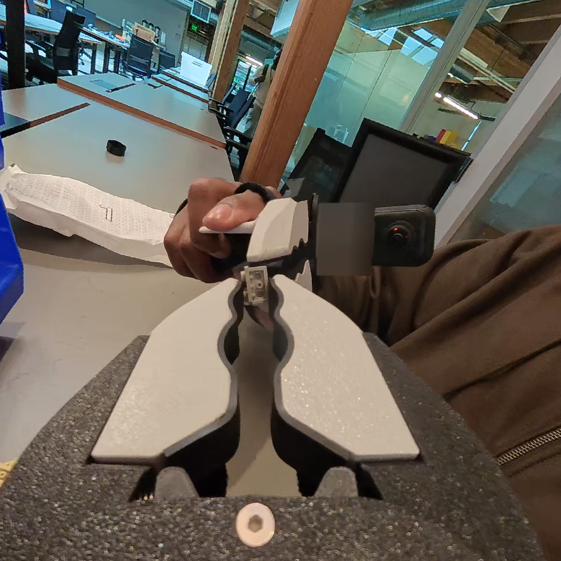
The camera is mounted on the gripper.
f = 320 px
- How far away from the viewer does point <477, 517> sit?
- 0.05m
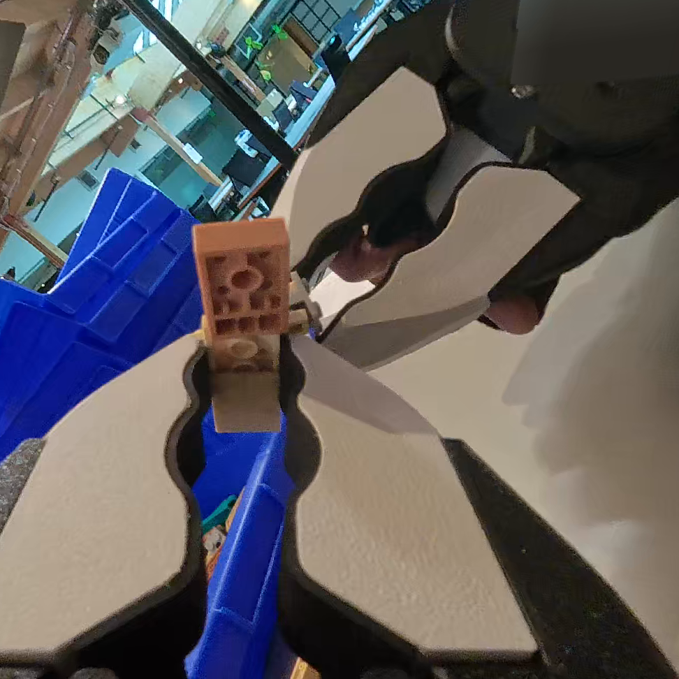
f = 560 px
- How far away from the viewer does point <456, 540> sit?
- 0.08m
